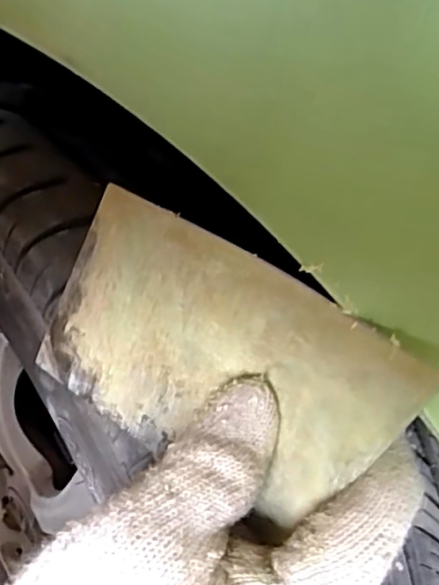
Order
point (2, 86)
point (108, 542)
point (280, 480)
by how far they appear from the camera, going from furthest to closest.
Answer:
1. point (2, 86)
2. point (280, 480)
3. point (108, 542)

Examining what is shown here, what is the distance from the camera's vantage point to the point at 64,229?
23.6 cm

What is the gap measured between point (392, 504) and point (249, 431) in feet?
0.142

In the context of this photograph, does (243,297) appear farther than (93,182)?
No

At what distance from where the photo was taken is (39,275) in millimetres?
232

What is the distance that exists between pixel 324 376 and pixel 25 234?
0.466ft

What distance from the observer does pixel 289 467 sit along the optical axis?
16.2 cm

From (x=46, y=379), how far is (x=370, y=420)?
0.479ft

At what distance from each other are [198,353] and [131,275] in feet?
0.130

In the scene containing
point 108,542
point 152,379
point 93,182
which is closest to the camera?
point 108,542

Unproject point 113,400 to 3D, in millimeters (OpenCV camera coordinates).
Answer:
(-37, 38, 206)

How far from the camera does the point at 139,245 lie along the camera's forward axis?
208 millimetres

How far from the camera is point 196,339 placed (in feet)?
0.622

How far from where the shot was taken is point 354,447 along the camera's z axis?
0.140 meters

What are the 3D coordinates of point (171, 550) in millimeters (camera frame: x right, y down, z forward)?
(-11, 58, 129)

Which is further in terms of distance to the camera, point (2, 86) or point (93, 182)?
point (2, 86)

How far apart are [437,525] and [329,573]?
147mm

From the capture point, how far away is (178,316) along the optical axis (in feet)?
0.640

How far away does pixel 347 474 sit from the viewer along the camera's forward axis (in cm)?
14.1

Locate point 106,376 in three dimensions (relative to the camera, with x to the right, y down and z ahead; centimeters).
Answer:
(-4.0, 3.0, 20.9)

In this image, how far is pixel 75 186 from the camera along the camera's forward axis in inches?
9.94

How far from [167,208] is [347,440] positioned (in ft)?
0.333

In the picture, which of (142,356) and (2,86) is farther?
(2,86)
